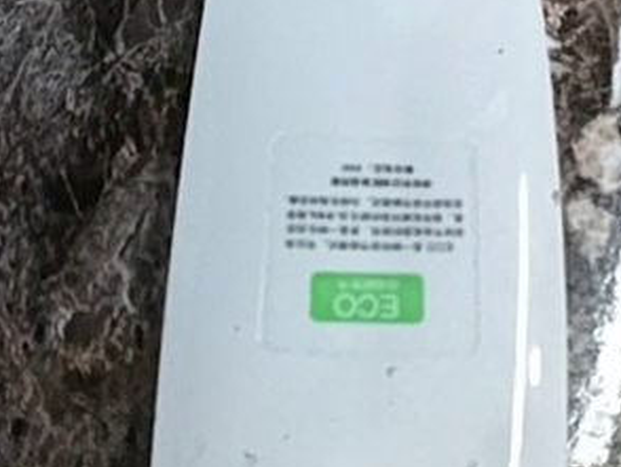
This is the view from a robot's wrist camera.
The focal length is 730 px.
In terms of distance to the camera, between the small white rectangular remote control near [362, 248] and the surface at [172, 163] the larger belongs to the surface at [172, 163].
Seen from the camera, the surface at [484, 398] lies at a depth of 9.1 centimeters.
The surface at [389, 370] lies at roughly 9.2 centimeters from the camera.
